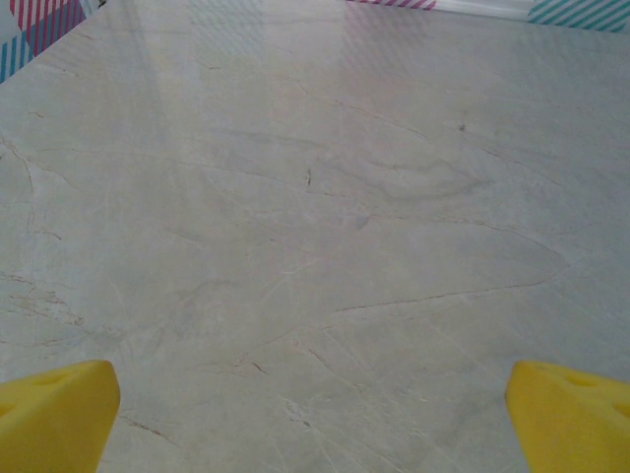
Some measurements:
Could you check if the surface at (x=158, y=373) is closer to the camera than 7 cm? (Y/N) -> N.
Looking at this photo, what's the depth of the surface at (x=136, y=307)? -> About 16.3 cm.
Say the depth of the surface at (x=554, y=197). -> About 21.6 cm.
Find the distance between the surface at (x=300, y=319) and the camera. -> About 16.3 cm.
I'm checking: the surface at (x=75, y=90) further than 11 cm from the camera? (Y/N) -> Y.
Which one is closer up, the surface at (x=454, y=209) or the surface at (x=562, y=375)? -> The surface at (x=562, y=375).
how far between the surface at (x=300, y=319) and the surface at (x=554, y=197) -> About 16.2 cm.
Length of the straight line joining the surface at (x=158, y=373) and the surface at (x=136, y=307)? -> About 3.2 cm.
